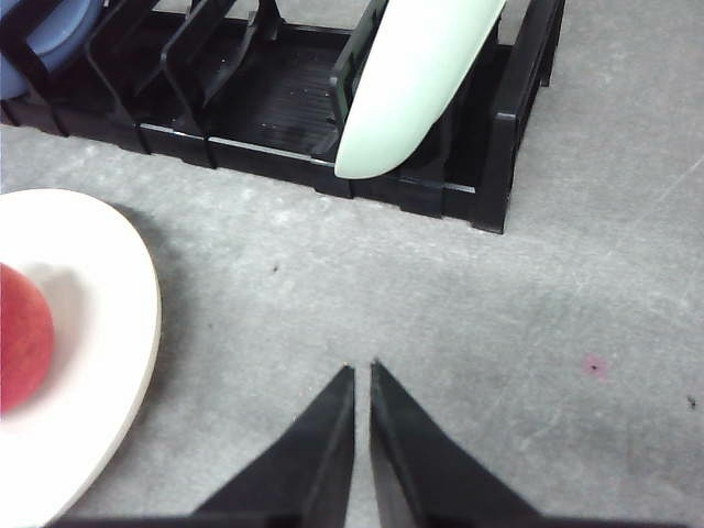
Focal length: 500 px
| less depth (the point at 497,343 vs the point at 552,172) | The point at 497,343. |
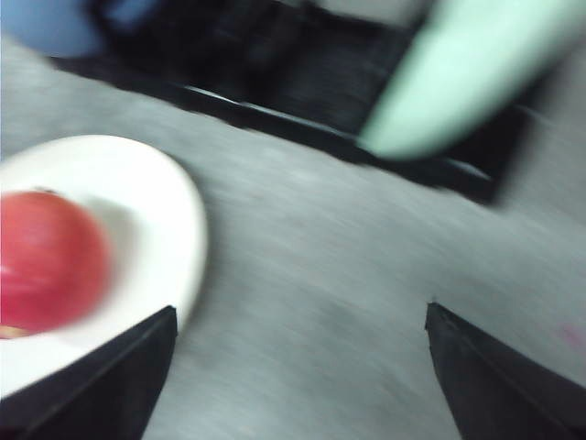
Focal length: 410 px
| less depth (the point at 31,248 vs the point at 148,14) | The point at 31,248. |
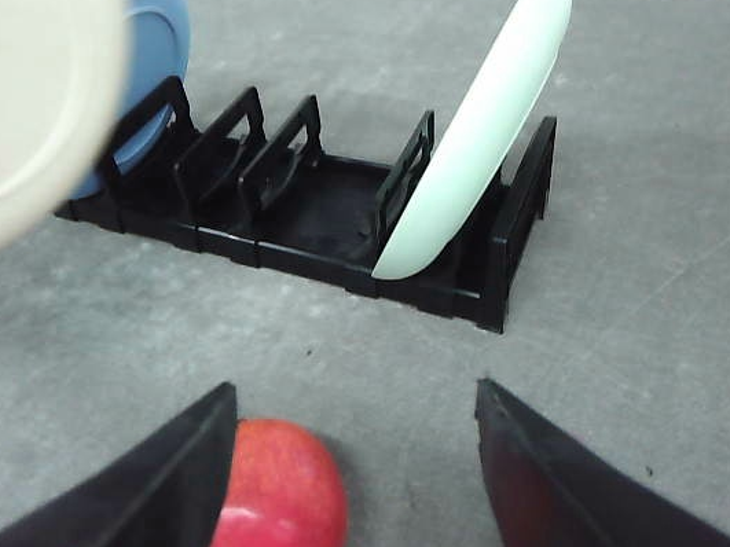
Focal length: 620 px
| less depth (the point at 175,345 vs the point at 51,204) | The point at 51,204. |
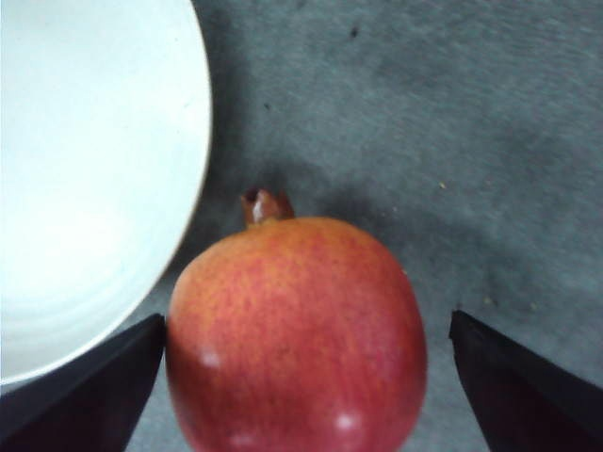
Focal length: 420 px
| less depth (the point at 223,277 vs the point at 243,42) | The point at 223,277. |
